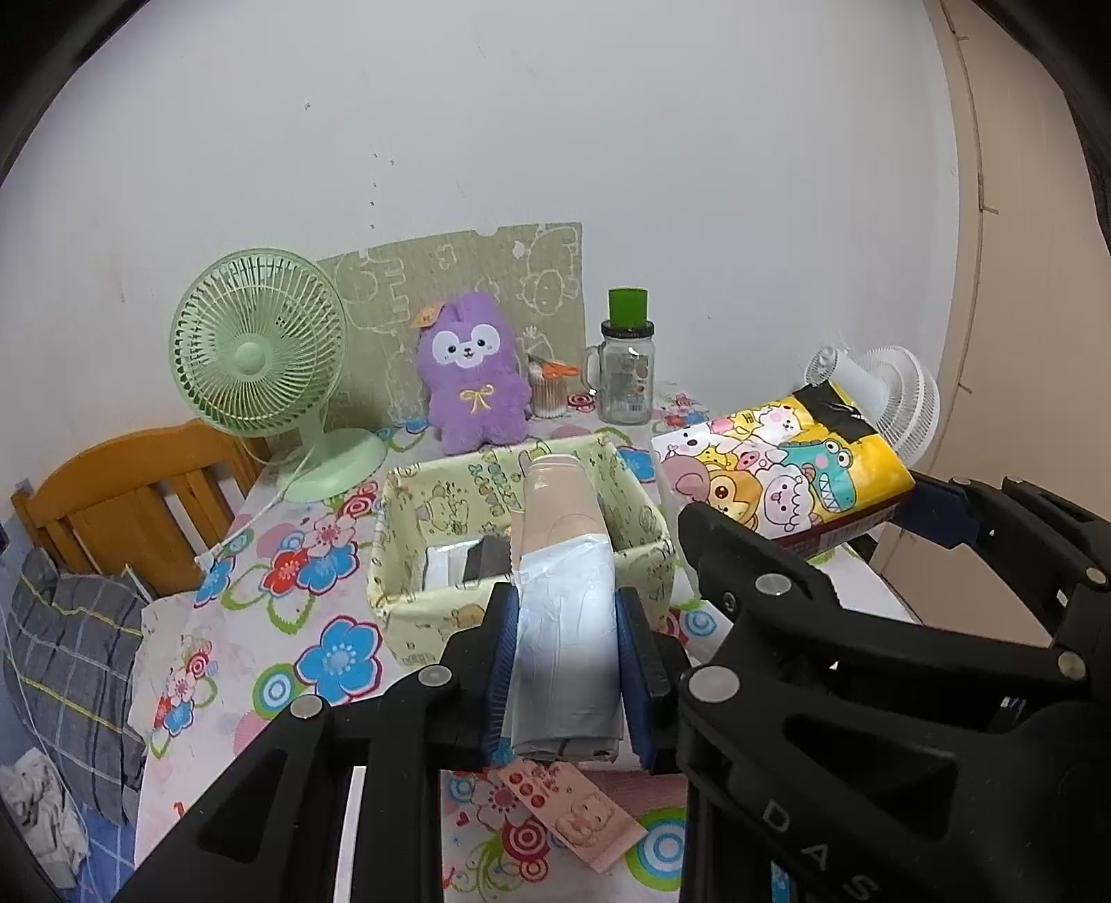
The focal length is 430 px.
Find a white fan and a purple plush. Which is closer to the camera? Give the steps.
White fan: pixel (889, 383), depth ~ 61.5 cm
Purple plush: pixel (480, 393), depth ~ 53.3 cm
Depths: 53.3 < 61.5
Closer to the camera: purple plush
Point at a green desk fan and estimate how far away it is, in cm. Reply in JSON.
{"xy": [260, 327], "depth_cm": 32.9}
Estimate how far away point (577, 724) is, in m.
0.089
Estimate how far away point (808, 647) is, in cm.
6.0
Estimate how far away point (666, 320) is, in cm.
67.1
